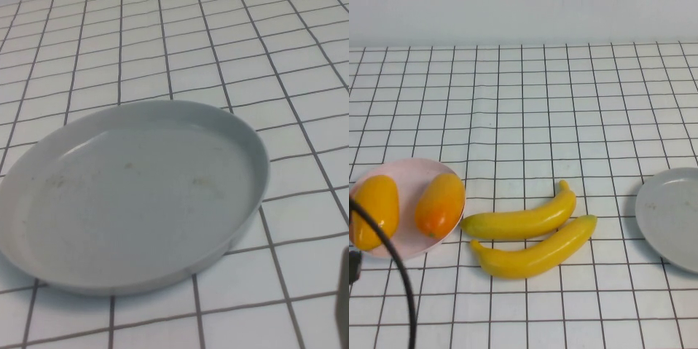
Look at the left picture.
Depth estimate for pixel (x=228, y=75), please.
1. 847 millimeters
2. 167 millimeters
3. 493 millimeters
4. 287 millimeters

3

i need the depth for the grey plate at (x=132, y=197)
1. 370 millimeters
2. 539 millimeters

1

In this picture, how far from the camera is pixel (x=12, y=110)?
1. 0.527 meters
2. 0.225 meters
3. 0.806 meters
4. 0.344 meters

1

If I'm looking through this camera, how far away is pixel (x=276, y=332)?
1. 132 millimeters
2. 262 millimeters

2

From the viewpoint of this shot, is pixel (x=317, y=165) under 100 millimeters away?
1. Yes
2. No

2

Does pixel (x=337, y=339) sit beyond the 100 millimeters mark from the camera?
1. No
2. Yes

2

